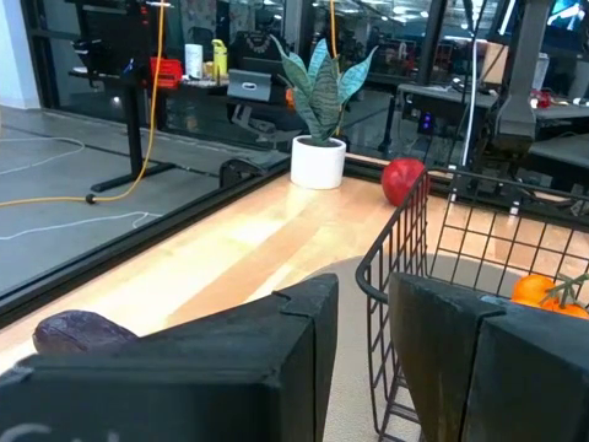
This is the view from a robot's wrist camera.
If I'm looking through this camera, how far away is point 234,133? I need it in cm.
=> Approximately 368.3 centimeters
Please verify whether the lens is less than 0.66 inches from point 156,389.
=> No
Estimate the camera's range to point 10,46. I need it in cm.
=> Approximately 385.7 centimeters
